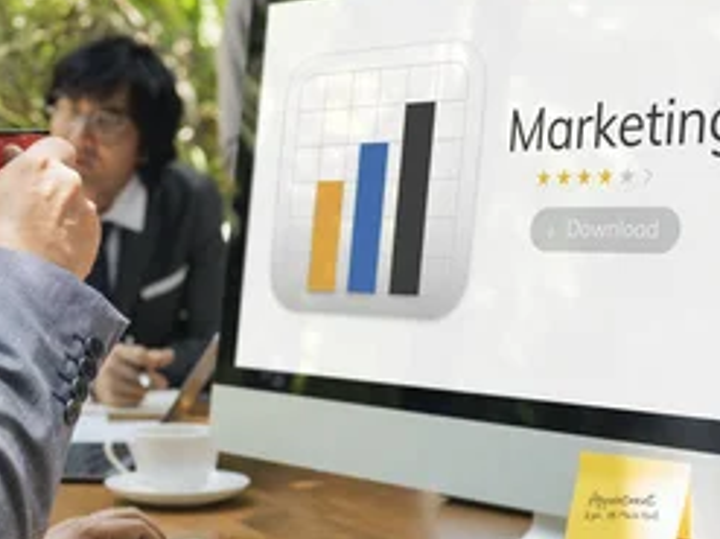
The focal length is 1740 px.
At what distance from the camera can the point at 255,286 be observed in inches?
65.3

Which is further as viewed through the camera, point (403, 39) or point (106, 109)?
point (106, 109)

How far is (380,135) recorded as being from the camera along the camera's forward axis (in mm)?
1525

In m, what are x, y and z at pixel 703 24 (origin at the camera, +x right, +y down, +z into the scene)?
(0.25, -0.18, 1.31)

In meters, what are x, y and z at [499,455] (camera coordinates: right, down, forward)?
(0.11, 0.15, 1.41)

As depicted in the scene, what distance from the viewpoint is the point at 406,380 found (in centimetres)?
149

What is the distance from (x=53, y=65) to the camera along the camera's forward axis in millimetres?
3631

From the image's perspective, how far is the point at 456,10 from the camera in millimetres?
1492

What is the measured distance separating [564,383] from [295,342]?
1.07ft

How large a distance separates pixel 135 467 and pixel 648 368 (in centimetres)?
71

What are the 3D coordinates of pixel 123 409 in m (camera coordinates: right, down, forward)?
(-0.31, 0.19, 2.30)

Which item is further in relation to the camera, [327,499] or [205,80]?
[205,80]

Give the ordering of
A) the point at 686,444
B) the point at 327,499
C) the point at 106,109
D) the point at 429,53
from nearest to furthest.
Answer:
the point at 686,444, the point at 429,53, the point at 327,499, the point at 106,109

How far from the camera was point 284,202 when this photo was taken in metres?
1.62

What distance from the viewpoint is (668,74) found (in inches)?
52.3

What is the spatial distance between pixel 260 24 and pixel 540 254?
456 mm

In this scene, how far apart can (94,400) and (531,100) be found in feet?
3.82

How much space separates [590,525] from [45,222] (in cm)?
47

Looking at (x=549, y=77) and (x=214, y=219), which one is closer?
(x=549, y=77)

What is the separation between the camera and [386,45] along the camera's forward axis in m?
1.55

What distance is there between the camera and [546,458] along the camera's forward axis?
1373 millimetres

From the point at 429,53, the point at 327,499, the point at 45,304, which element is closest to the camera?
the point at 45,304

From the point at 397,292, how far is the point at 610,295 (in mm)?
223
